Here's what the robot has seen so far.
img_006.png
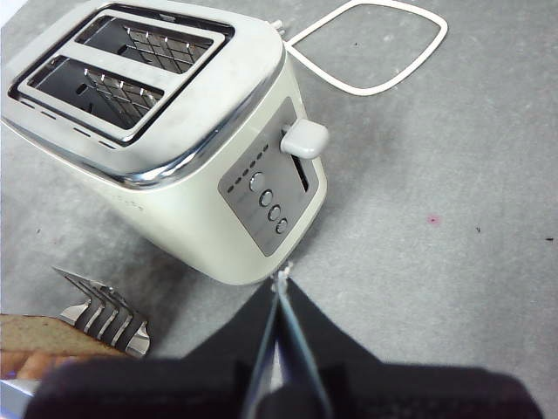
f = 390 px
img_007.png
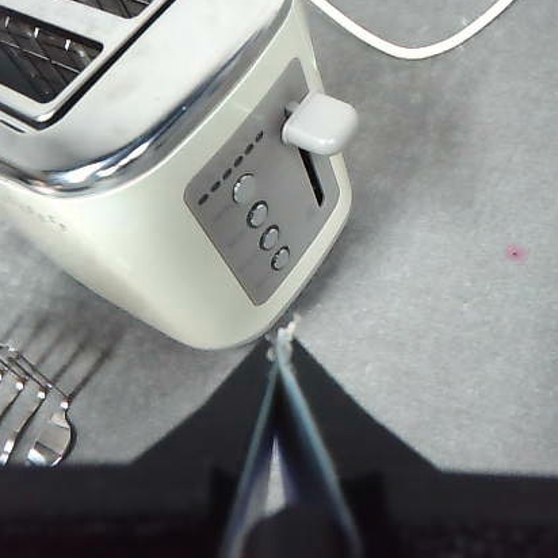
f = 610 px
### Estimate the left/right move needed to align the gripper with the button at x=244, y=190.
0.8 inches to the left.

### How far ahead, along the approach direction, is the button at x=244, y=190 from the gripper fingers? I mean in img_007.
5.7 inches.

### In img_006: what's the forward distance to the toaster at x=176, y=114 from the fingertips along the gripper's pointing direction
5.1 inches.

